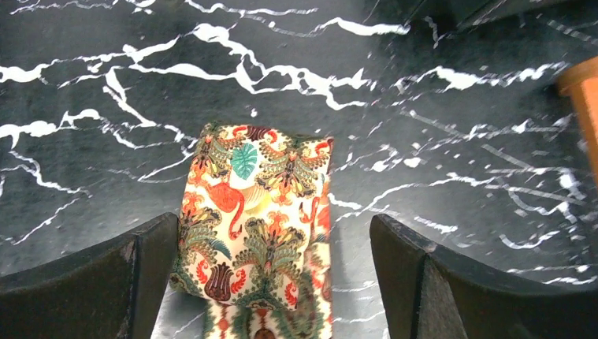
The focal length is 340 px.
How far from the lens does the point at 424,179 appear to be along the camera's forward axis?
0.212m

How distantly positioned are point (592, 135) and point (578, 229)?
6.0 centimetres

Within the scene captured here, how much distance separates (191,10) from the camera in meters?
0.212

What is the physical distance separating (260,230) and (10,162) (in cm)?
14.7

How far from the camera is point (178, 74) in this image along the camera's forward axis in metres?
0.202

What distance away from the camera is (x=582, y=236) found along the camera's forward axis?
22.1 cm

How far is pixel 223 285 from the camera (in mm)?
138

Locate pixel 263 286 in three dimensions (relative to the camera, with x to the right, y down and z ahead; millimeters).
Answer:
(-14, 48, 137)

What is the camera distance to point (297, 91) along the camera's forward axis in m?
0.211

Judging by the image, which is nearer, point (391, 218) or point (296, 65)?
point (391, 218)

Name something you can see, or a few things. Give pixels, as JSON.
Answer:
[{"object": "partly rolled tie", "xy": [255, 184]}]

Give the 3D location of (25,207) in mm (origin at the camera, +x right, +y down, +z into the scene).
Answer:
(-144, 20, 173)

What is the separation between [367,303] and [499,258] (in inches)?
3.49

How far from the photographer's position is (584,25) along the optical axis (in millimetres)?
257

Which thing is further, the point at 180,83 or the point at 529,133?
the point at 529,133

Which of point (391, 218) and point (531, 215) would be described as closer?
point (391, 218)

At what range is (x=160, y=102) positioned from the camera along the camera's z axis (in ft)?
0.645

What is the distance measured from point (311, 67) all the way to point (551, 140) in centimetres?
16.8
